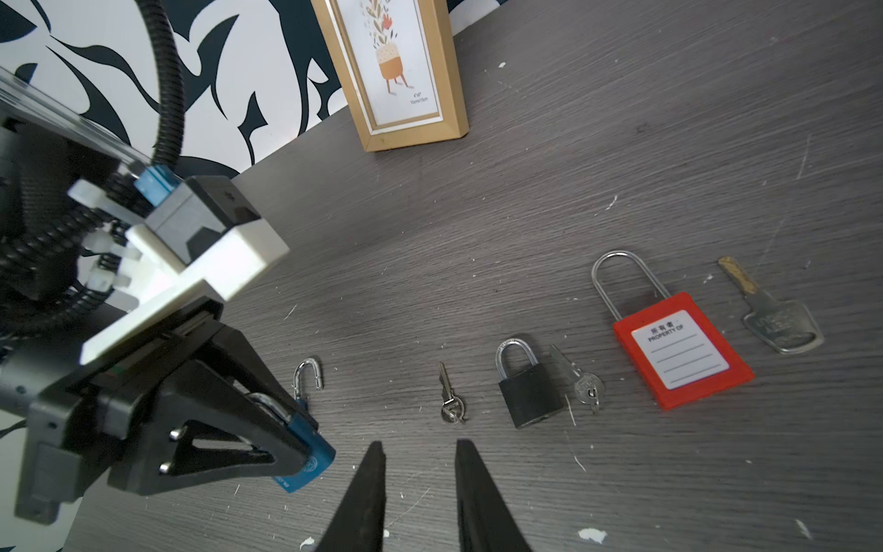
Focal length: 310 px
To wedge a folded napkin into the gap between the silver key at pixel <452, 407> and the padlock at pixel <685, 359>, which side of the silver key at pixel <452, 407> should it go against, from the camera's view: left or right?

Right

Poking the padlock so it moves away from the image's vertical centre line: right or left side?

Left

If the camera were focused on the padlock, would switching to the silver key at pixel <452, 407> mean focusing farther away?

Yes

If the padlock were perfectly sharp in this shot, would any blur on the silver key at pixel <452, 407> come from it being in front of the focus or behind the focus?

Behind the focus

